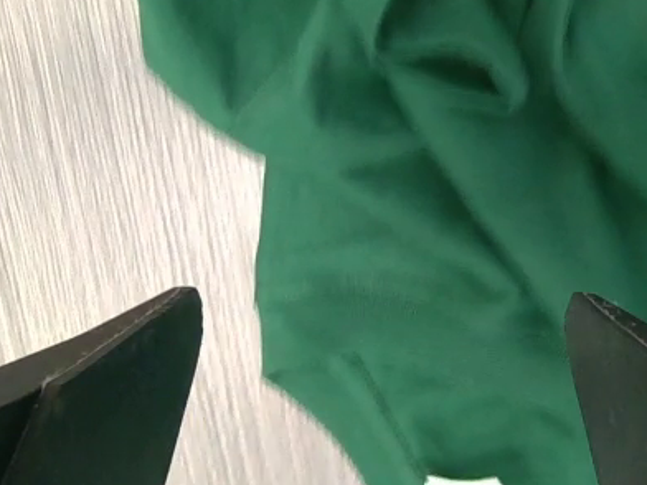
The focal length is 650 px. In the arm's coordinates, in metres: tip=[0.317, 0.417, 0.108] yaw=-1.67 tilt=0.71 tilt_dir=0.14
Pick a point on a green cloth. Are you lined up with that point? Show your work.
Green cloth: pixel (525, 81)
Going straight down, the gripper lands at: (429, 239)
Offset right in the picture ~ 0.030 m
Offset up in the picture ~ 0.052 m
Picture right, in the arm's axes = (cos(yaw), sin(yaw)) = (cos(-1.67), sin(-1.67)) = (-0.099, -0.995)
Picture up, in the arm's axes = (-sin(yaw), cos(yaw)) = (0.995, -0.099)
Move = offset right * picture right + offset up * picture up = 0.030 * (-0.099, -0.995) + 0.052 * (0.995, -0.099) = (0.049, -0.035) m
Goal = tip + move = (0.317, 0.417) + (0.049, -0.035) = (0.366, 0.382) m
Length of the move = sqrt(0.049**2 + (-0.035)**2) = 0.060 m
Lined up (within 0.02 m)? 0.060 >= 0.02, so no
